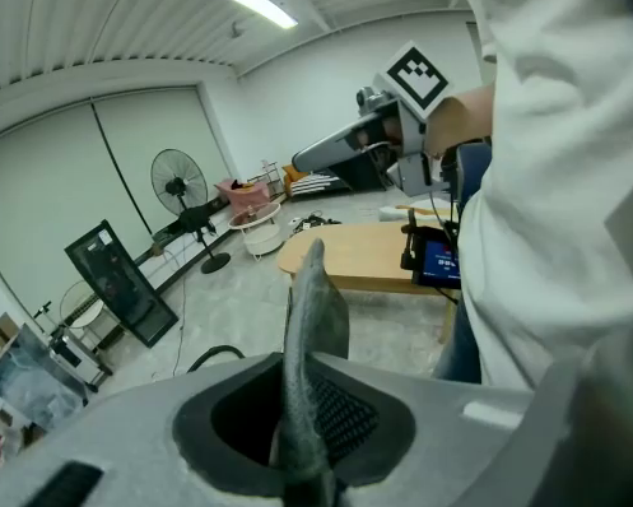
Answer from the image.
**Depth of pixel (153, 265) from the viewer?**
It's about 184.8 cm away.

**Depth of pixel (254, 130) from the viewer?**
It's about 337.4 cm away.

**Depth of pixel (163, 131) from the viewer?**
It's about 194.5 cm away.

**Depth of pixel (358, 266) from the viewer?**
It's about 87.3 cm away.

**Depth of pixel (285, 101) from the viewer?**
It's about 300.7 cm away.

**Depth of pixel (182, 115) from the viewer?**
It's about 217.1 cm away.

